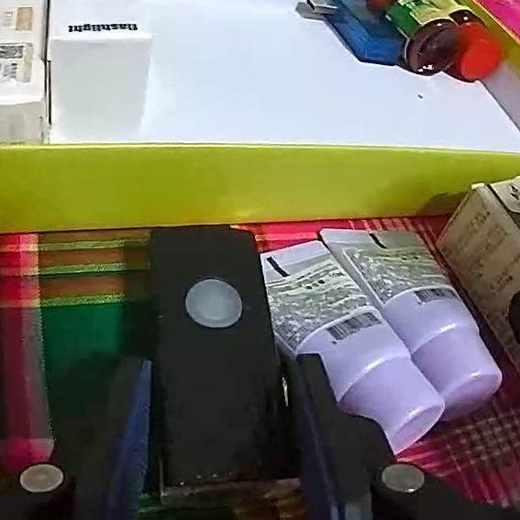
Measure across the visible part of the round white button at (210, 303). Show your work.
Real size ≈ 1.3 cm
Edges: (184, 303), (241, 303)
Size in the image = 241 - 184 = 57 px
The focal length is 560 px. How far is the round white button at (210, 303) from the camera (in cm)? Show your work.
Distance = focal length × real size / size in the image = 560 × 1.3 / 57 = 12.8 cm
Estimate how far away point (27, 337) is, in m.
0.14
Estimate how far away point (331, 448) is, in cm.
8.6
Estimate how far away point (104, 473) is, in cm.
8.1
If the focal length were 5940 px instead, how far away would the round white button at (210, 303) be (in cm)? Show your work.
Distance = focal length × real size / size in the image = 5940 × 1.3 / 57 = 135.5 cm
